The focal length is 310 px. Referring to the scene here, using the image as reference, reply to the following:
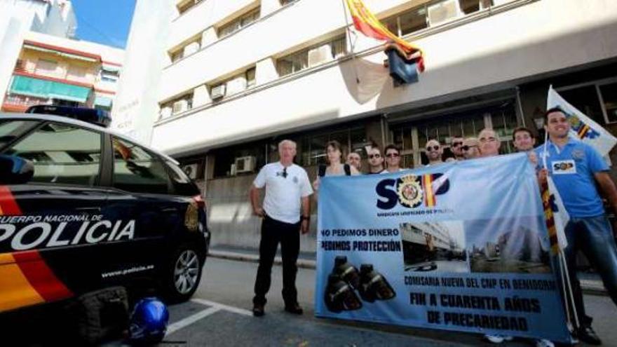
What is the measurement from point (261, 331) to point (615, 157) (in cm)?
746

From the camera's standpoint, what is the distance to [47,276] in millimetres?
2201

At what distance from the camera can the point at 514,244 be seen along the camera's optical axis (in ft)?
8.43

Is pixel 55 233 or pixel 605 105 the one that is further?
pixel 605 105

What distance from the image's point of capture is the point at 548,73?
650 centimetres

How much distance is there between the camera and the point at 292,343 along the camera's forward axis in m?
2.57

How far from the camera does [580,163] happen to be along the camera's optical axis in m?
2.81

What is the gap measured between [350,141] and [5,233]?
8.46 meters

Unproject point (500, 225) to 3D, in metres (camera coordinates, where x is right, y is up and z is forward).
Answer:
(1.62, -0.44, 2.64)

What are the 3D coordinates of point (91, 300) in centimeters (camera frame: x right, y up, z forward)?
(-163, -95, 235)

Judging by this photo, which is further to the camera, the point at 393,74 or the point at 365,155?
the point at 365,155

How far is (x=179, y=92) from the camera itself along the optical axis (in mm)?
14555

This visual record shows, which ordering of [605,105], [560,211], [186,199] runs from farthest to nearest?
[605,105] > [186,199] > [560,211]

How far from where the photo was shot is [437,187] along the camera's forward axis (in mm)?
2932

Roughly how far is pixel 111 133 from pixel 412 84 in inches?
273

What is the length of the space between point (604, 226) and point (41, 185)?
14.7ft

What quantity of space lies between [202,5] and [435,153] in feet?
50.1

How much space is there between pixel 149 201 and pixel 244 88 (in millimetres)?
9700

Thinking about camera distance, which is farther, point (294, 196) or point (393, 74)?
point (393, 74)

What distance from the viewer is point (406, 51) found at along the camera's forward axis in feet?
25.9

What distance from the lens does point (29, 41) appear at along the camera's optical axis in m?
31.1

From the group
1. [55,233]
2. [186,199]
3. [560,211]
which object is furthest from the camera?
[186,199]

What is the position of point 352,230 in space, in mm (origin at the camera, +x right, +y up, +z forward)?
(457, -592, 3254)
